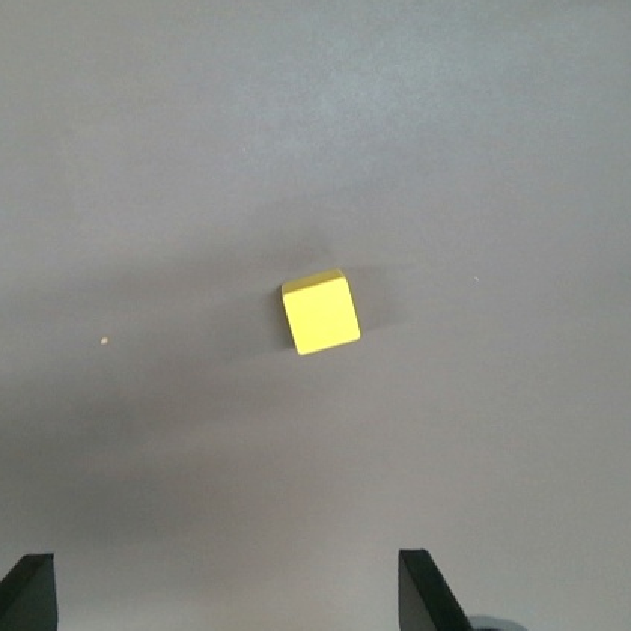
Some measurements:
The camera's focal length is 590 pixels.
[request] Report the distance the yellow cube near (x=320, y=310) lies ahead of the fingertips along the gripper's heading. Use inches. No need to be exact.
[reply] 12 in
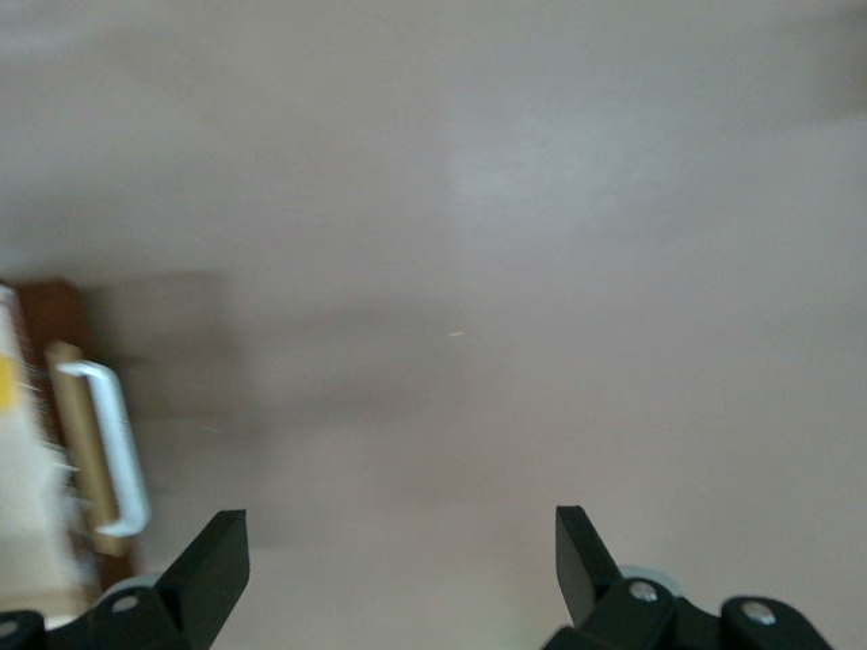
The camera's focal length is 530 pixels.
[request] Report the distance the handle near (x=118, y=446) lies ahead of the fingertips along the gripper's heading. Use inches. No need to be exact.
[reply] 12 in
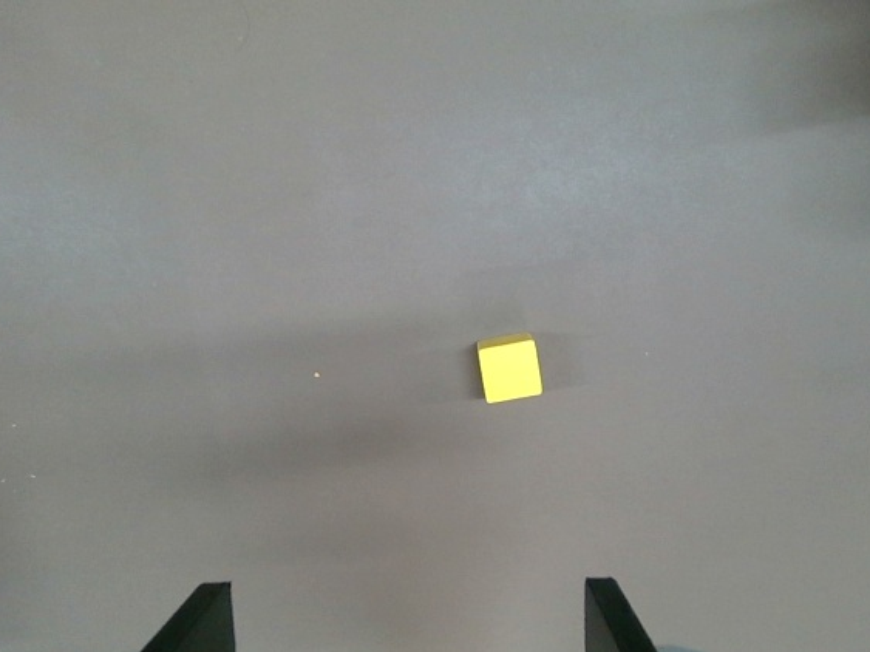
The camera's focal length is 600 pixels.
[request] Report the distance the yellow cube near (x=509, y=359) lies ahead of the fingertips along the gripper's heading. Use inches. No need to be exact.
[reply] 15 in
